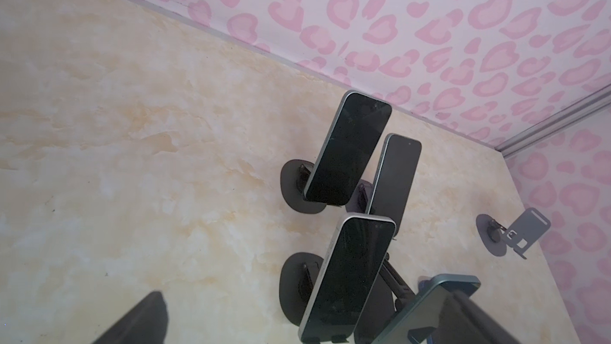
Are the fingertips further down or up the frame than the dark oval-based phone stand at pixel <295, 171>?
down
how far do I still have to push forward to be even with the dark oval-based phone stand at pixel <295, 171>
0.321 m
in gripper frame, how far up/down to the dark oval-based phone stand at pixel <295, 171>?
0.148 m down
